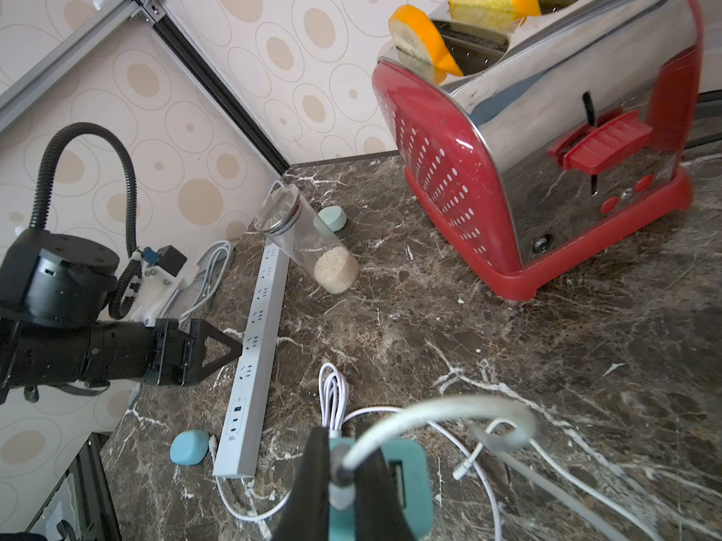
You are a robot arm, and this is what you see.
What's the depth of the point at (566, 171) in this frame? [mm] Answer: 231 mm or so.
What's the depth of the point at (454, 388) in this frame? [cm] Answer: Roughly 30.7 cm.
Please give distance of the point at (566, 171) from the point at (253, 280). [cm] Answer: ~52.6 cm
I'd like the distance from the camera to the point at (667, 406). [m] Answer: 0.232 m, roughly.
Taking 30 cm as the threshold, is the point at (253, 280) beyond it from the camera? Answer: Yes.
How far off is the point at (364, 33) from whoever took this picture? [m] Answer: Roughly 0.475 m.
